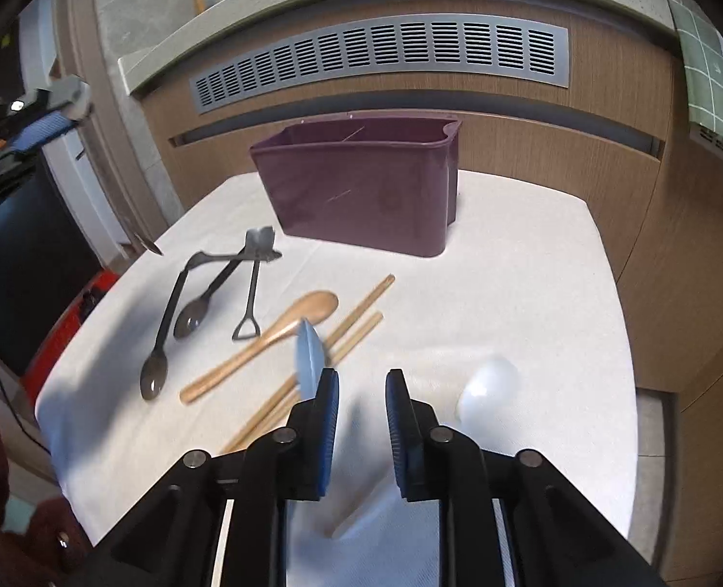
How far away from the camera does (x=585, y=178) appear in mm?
282

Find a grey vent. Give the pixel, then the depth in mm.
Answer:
(381, 55), 282 mm

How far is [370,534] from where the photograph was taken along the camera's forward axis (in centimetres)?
11.6

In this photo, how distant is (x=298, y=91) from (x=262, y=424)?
421mm

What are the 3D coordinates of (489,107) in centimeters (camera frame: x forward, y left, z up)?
(28.9, -15.6, 22.9)

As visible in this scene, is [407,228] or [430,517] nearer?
[430,517]

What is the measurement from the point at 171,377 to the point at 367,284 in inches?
7.18

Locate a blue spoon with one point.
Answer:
(308,354)

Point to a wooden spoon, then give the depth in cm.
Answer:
[265, 341], 21.2 cm

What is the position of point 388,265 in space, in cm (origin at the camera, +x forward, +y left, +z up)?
(25.5, -2.3, 2.4)

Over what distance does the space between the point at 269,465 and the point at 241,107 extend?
519 millimetres

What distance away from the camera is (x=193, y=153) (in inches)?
20.00

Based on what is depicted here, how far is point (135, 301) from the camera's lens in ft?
0.94

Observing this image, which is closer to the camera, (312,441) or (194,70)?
(312,441)

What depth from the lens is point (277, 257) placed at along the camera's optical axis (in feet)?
0.95

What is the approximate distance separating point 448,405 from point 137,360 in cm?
27.2

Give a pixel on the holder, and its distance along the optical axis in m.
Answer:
(363, 185), 0.224 m

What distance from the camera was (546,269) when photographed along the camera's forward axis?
0.22 meters

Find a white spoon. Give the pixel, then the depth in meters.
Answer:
(487, 388), 0.164 meters

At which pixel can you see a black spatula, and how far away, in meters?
(253,281), 0.268 meters

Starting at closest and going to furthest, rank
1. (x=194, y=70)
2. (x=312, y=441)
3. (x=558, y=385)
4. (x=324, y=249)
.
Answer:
(x=312, y=441) < (x=558, y=385) < (x=324, y=249) < (x=194, y=70)

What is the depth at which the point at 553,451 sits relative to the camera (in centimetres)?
12.7

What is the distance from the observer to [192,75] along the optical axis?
367mm
